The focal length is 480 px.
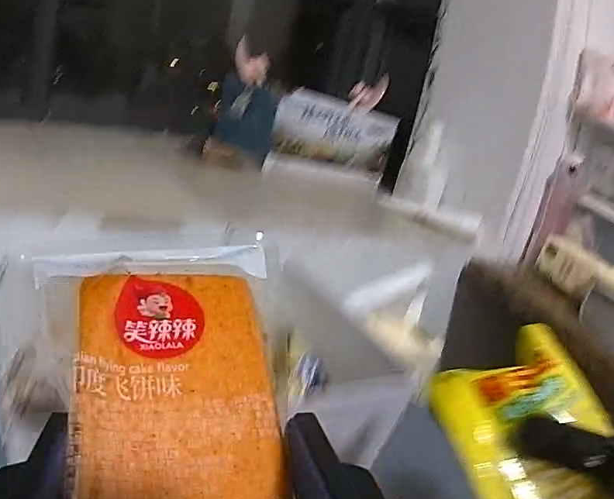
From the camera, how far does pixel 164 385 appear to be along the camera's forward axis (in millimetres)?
118

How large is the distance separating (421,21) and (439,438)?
921mm

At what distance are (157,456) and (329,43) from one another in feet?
3.90

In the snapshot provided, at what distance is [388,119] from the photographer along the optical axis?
38.83 inches

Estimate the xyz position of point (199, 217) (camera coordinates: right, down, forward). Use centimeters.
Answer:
(-11.9, -3.6, 52.2)

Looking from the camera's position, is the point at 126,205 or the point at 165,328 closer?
the point at 165,328

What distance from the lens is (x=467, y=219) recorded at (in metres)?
0.86

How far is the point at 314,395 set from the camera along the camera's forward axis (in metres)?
0.29

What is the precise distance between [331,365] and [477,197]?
0.59m

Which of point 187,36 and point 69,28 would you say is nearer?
point 69,28

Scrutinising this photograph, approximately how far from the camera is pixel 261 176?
2.671 feet

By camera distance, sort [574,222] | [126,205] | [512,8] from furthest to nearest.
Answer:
[574,222], [512,8], [126,205]

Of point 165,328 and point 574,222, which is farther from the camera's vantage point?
point 574,222

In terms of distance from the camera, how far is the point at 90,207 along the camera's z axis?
0.46 meters

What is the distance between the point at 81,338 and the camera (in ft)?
0.40

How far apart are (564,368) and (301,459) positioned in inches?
7.00

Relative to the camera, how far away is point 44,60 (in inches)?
30.64

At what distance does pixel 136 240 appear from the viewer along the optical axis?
1.492 feet

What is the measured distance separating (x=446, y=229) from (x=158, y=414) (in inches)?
32.29

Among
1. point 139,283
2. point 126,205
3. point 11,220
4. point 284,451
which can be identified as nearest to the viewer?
point 284,451

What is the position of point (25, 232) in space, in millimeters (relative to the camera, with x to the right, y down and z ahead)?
(-259, -21, 389)

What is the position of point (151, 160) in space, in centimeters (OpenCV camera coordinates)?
(-24.1, -14.6, 72.0)

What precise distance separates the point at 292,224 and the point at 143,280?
18.04 inches
